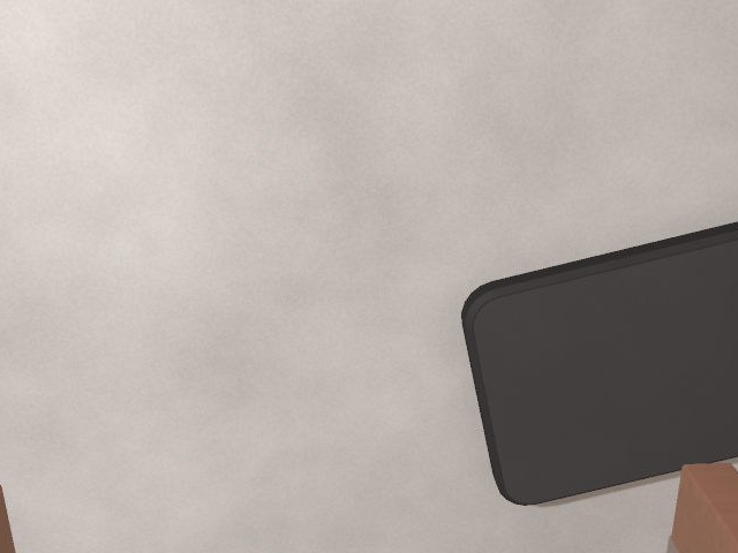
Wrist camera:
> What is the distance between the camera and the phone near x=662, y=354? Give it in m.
0.222
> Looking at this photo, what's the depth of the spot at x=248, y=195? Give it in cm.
20.4
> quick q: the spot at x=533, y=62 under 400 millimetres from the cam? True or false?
true
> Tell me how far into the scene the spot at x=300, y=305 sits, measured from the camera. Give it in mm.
217
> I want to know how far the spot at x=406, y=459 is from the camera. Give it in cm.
23.7
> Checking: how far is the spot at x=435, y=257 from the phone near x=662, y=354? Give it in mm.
66
